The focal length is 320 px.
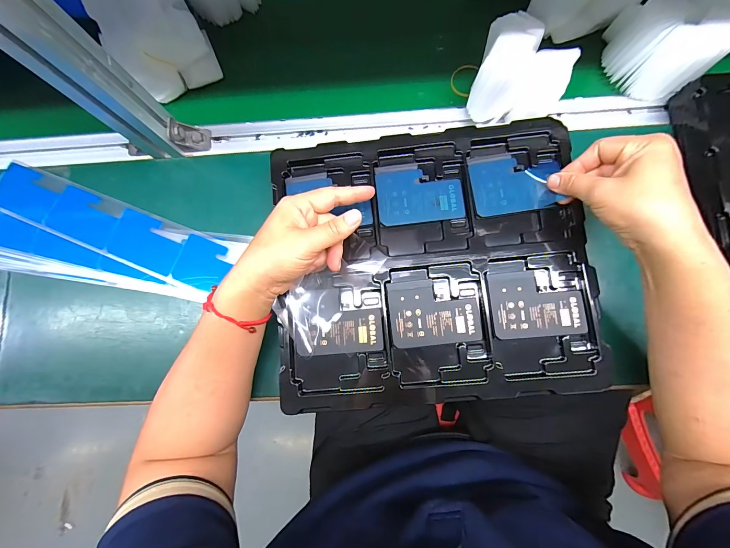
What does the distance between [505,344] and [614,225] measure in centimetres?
14.0

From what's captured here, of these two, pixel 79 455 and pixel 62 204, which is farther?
pixel 79 455

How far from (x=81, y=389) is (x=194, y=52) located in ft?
1.41

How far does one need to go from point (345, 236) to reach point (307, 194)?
5.3 cm

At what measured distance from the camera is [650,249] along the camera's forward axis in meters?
0.26

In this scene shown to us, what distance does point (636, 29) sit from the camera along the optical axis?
35.6cm

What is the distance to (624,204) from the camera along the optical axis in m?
0.26

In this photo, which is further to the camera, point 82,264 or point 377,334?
point 82,264

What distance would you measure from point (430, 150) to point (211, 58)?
31.0 centimetres

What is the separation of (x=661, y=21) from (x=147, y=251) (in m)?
0.63

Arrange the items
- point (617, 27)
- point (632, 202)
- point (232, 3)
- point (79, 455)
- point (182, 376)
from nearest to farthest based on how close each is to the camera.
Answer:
point (632, 202) < point (182, 376) < point (617, 27) < point (232, 3) < point (79, 455)

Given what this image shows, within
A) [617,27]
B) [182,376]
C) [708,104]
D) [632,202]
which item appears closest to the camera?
[632,202]

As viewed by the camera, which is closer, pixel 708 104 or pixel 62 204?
pixel 708 104

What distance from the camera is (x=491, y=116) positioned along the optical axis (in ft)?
1.24

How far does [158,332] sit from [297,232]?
0.800 feet

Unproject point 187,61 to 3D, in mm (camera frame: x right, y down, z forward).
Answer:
(-220, -264, 398)

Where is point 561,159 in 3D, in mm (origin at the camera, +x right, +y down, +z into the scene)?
(206, -119, 335)

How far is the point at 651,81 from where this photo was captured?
369 millimetres

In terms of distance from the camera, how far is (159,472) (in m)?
0.30

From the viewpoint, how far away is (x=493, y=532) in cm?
22.8

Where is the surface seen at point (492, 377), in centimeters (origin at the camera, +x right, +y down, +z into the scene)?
(12.2, 9.9, 30.6)

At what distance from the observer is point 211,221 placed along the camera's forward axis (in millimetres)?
395

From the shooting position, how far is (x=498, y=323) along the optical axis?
1.047 feet
